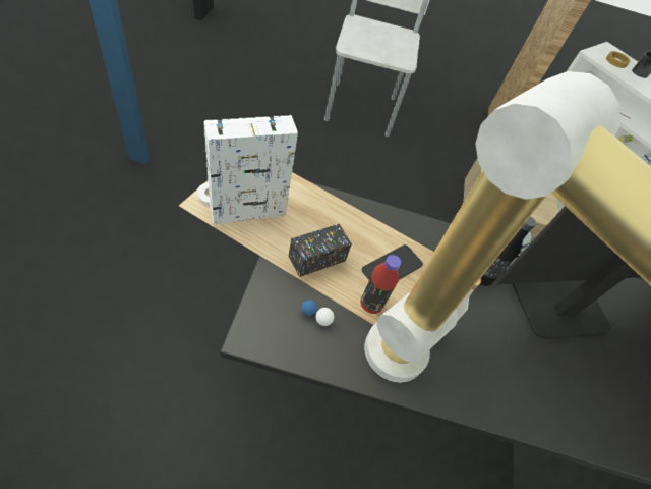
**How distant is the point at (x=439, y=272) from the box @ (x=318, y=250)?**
38.9cm

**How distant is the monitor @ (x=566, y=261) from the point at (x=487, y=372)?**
29.5cm

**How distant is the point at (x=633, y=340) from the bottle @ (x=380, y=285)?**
69.3cm

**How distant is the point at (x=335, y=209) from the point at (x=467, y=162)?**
175.8cm

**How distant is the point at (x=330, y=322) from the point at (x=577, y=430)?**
57.6cm

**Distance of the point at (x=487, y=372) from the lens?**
100.2cm

